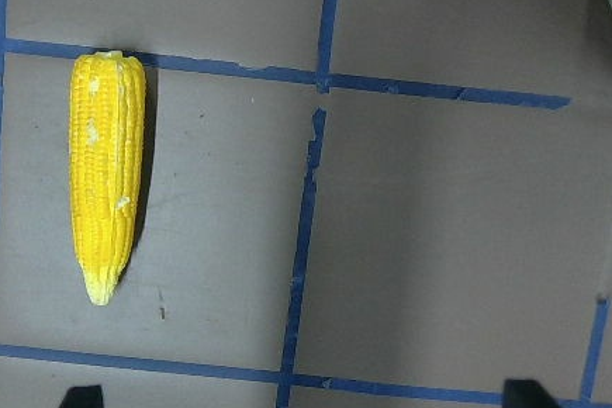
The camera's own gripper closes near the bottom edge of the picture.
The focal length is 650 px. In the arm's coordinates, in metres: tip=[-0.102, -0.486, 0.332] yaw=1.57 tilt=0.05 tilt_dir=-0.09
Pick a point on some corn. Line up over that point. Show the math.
Corn: pixel (107, 94)
Spot straight below the gripper: (265, 171)
Gap right in the picture ≈ -0.108 m
Gap up in the picture ≈ 0.061 m
Picture right, in the arm's axes = (cos(yaw), sin(yaw)) = (cos(1.57), sin(1.57)) = (0.001, 1.000)
Picture up, in the arm's axes = (-sin(yaw), cos(yaw)) = (-1.000, 0.001)
Move = gap right × picture right + gap up × picture up = -0.108 × (0.001, 1.000) + 0.061 × (-1.000, 0.001) = (-0.061, -0.108) m
Target = tip + move = (-0.102, -0.486) + (-0.061, -0.108) = (-0.163, -0.594) m
Length of the move = √((-0.061)² + (-0.108)²) = 0.124 m
Already lined up (within 0.02 m)? 0.124 ≥ 0.02, so no
